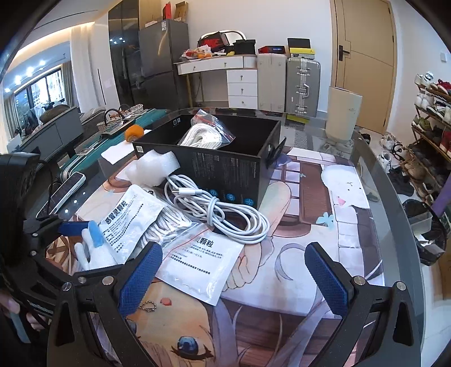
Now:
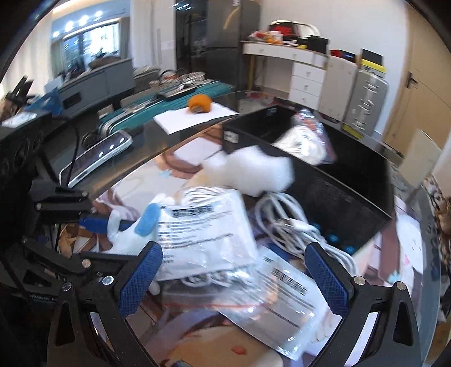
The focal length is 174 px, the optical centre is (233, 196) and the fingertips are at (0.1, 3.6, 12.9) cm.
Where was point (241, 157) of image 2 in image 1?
[142, 160]
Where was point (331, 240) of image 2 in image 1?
[230, 199]
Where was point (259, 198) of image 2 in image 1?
[164, 185]
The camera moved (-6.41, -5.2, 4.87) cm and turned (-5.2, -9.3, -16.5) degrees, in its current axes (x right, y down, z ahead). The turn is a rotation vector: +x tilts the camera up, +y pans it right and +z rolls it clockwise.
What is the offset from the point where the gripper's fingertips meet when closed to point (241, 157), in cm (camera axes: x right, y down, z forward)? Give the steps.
Match in image 1: (142, 160)
Lens distortion: too large to triangulate
Depth by eye ≈ 14.0 cm
Right of the camera = (x − centre x) × depth ÷ focal length = (241 − 233) × 14.0 ÷ 174 = 0.6 cm
Down from the camera = (y − centre y) × depth ÷ focal length = (157 − 196) × 14.0 ÷ 174 = -3.1 cm
Offset = (right, down, depth) − fingertips = (0.6, -3.1, 14.0) − (0.1, 3.6, 12.9) = (0.5, -6.7, 1.1) cm
Between the fingers? no
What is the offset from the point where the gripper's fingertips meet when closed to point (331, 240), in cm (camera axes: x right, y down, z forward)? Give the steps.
Match in image 1: (230, 199)
Lens distortion: too large to triangulate
Depth by eye ≈ 14.2 cm
Right of the camera ≈ 9.3 cm
Down from the camera ≈ 4.3 cm
Offset = (right, down, depth) − fingertips = (9.3, 4.3, 14.2) − (0.1, 3.6, 12.9) = (9.2, 0.7, 1.3) cm
Between the fingers? no
